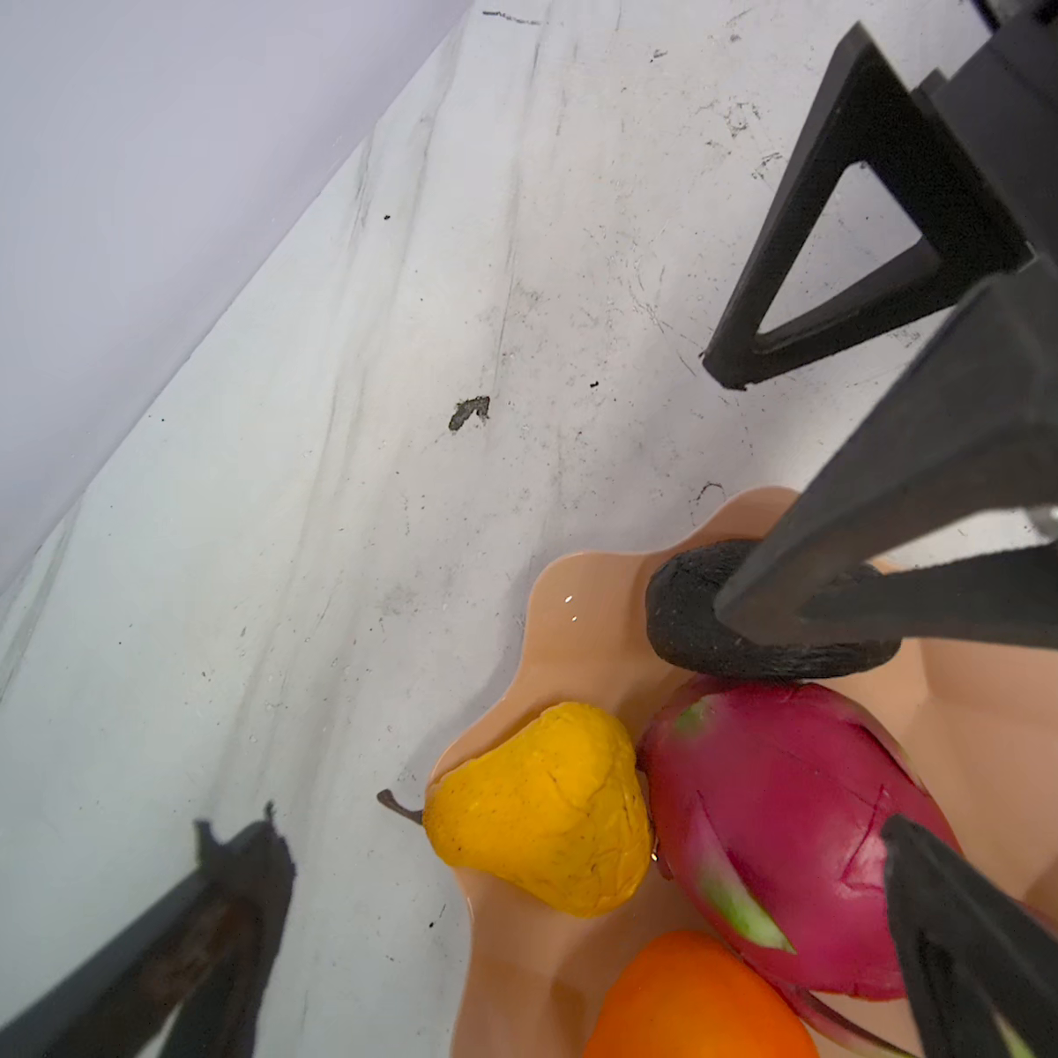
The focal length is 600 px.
Prompt: Consider two statements: the yellow pear is to the right of the dragon fruit located at (778, 780), and the yellow pear is to the left of the dragon fruit located at (778, 780). Which statement fails, the first claim or the second claim?
Response: the first claim

Prompt: If the yellow pear rolls and bumps the dragon fruit located at (778, 780), does the dragon fruit located at (778, 780) get pushed left or right as the camera sees it?
Response: right

